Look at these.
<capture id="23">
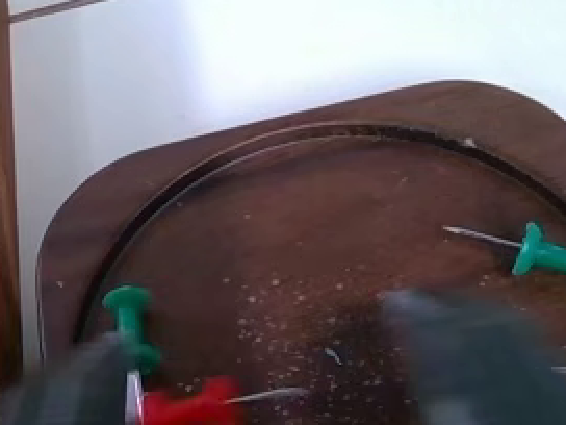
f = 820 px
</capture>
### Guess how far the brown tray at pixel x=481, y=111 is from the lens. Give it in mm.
~192 mm

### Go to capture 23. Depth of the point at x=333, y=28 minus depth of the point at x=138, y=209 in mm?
~41 mm

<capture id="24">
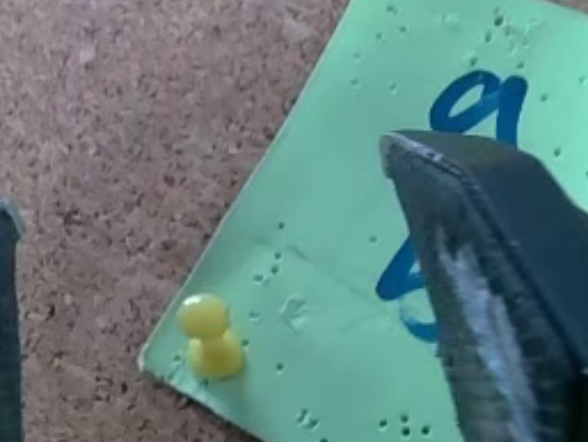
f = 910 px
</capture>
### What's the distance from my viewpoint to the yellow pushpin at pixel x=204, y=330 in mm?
~123 mm

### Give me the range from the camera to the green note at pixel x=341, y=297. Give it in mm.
~135 mm

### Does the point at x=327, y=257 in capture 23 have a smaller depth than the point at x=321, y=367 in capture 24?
no

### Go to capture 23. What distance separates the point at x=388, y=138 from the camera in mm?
~192 mm

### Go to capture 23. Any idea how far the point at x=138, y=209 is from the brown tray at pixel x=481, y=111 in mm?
~78 mm

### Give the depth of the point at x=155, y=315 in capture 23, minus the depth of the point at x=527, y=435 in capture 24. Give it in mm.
92 mm

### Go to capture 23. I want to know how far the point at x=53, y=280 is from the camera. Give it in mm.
~167 mm

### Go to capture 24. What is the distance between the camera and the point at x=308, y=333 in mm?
~132 mm

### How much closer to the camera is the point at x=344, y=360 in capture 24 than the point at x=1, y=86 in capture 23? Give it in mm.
64 mm

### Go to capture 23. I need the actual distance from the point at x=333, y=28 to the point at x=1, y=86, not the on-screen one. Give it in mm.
~85 mm

